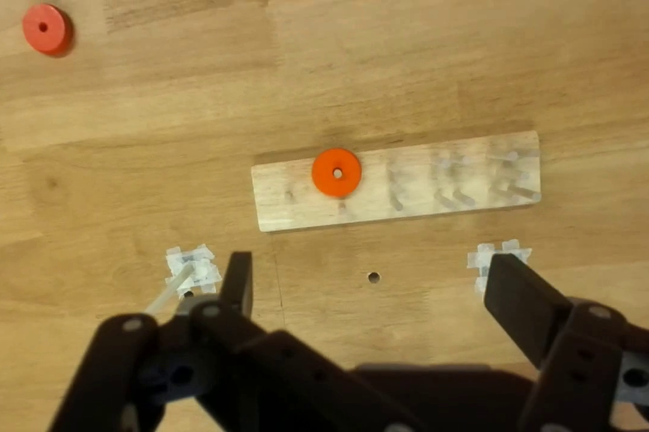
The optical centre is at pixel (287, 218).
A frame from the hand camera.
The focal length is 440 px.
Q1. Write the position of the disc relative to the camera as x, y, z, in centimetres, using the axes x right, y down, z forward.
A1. (4.7, -3.4, 33.4)

